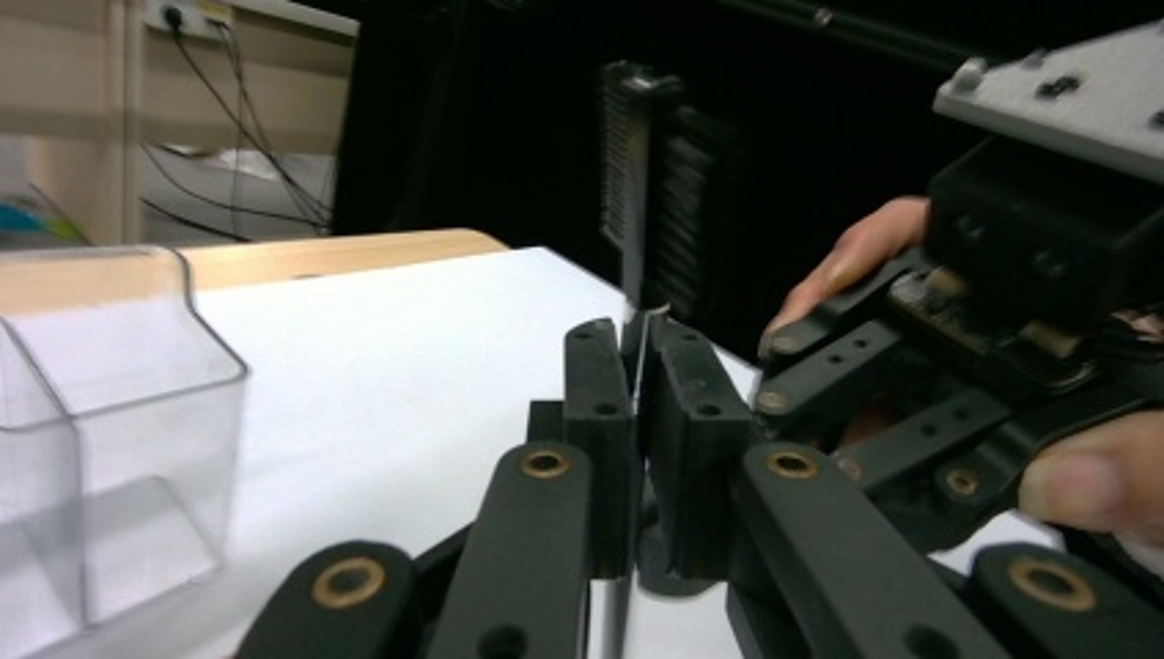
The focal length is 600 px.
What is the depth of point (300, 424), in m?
0.29
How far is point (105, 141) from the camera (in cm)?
135.1
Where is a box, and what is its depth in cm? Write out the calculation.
Pixel: (122, 377)
Endpoints: (123, 248), (123, 613)
Size in pixels = 613 - 248 = 365 px
Actual size ≈ 11.7 cm
Distance from the camera = focal length * actual size / size in pixels = 600 * 11.7 / 365 = 19.2 cm
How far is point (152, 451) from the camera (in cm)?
16.6
